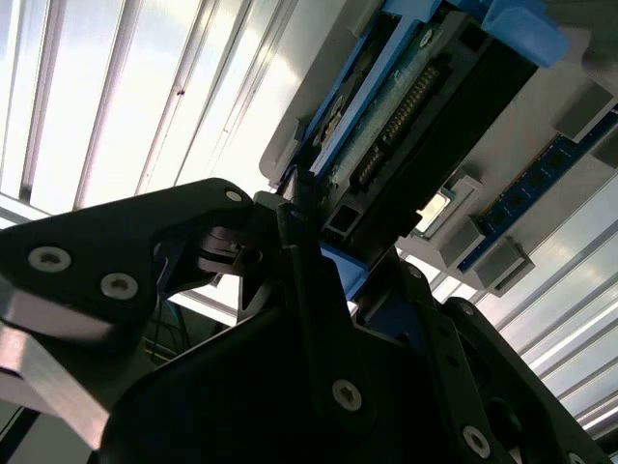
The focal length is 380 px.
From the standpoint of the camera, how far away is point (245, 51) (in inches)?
9.17

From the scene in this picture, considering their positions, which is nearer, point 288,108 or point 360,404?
point 360,404

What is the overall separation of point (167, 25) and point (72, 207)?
16.2cm

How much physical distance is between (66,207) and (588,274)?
0.42m

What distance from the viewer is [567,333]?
33.7 centimetres

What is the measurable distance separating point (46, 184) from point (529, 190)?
0.34m

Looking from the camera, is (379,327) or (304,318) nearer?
(304,318)

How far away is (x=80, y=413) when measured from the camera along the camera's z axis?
0.210 ft

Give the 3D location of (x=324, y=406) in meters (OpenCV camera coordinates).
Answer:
(0.003, 0.030, 0.064)

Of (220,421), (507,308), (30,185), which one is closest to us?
(220,421)

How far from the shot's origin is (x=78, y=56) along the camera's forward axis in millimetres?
238

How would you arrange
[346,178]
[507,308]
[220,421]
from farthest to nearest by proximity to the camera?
[507,308]
[346,178]
[220,421]

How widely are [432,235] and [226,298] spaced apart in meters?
0.18

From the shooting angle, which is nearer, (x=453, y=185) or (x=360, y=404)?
(x=360, y=404)

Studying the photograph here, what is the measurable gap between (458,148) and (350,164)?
3.4cm

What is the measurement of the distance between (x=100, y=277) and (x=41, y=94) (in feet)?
0.82

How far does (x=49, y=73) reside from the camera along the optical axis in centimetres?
24.5

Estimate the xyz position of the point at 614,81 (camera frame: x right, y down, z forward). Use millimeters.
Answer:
(82, -39, 101)

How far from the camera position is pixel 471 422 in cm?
7.4

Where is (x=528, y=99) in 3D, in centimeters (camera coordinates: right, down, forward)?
(13.5, -7.9, 23.1)

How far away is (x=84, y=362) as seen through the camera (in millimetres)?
65

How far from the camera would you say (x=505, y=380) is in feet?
0.33

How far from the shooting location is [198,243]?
0.11 meters
